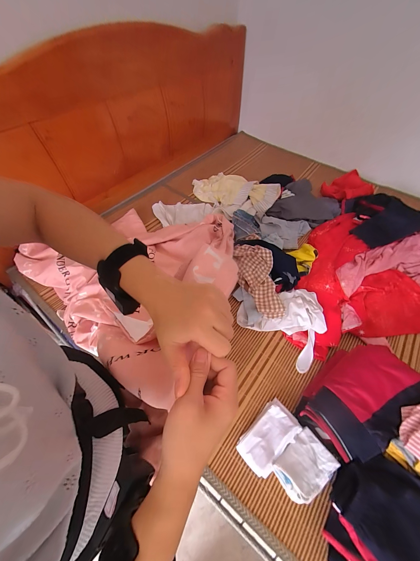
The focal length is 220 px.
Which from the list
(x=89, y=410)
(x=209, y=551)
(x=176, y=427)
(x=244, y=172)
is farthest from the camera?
(x=244, y=172)

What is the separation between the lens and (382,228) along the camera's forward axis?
104.3 centimetres

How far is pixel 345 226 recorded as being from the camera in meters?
1.08

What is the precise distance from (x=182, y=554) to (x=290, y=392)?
0.77 m

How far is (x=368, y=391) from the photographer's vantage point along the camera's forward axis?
56.4cm

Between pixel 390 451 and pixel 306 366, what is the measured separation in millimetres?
273

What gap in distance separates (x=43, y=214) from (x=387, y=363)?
80.7 centimetres

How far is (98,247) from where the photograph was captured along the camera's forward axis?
0.27 m

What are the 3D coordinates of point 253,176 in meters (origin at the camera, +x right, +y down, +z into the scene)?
(0.272, -0.641, 1.349)

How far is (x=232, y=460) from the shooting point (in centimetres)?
60.4

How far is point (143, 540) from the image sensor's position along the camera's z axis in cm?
17.0

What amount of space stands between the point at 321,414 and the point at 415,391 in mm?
256

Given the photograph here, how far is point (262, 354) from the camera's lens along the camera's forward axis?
77.2cm

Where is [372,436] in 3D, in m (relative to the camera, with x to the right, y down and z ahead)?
(0.393, 0.376, 0.525)

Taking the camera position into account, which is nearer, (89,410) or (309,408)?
(89,410)

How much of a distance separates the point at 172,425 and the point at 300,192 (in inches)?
52.35

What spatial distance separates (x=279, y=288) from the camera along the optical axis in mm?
872

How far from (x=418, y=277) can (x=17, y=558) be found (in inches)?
51.34

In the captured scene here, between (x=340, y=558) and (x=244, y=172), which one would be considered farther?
(x=244, y=172)

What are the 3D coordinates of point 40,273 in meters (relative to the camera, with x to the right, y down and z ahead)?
(-0.664, -0.027, 0.854)

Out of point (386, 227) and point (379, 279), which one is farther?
point (386, 227)

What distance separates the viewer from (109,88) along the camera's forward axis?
0.94 metres

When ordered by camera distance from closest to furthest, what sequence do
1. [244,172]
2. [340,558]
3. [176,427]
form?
[176,427], [340,558], [244,172]
